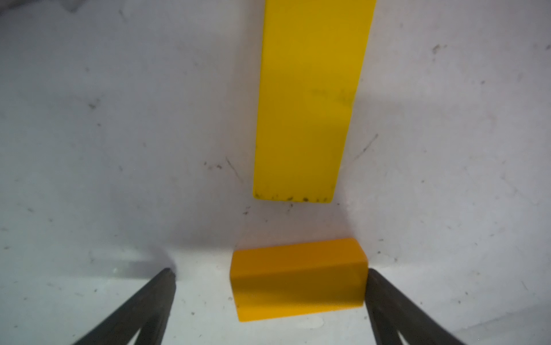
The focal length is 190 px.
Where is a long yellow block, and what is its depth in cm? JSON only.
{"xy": [316, 32], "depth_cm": 5.3}
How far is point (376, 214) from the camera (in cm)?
9.3
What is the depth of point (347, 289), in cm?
8.6
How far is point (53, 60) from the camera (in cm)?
6.4
